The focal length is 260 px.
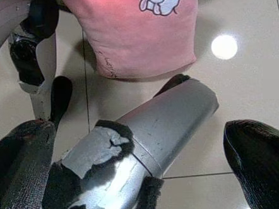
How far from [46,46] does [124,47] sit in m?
0.156

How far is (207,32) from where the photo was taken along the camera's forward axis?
73.8 cm

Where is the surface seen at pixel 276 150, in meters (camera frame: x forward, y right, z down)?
(0.075, 0.039, 0.013)

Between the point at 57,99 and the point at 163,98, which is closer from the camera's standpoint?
the point at 163,98

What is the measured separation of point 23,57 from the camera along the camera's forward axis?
1.609 ft

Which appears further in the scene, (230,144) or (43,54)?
(43,54)

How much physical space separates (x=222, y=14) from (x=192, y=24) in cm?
28.5

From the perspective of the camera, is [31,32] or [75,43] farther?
[75,43]

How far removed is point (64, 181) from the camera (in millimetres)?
188

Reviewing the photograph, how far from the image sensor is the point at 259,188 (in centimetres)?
8.2

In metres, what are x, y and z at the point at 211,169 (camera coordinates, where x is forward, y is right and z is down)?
(0.670, 0.182, 0.169)

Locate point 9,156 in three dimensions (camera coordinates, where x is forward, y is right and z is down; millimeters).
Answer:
(68, -36, 15)

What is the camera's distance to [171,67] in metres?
0.657

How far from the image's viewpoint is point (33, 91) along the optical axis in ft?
1.804

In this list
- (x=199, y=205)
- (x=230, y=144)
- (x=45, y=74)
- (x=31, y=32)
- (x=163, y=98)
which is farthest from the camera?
(x=199, y=205)

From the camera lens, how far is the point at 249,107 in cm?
69.8

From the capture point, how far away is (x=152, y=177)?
0.696ft

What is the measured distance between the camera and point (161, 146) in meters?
0.232

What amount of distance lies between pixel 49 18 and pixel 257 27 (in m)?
0.578

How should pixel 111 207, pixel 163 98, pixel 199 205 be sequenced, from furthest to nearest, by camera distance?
pixel 199 205, pixel 163 98, pixel 111 207

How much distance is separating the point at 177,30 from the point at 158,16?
6.4cm

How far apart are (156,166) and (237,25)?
2.130ft

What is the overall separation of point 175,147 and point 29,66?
0.379 metres
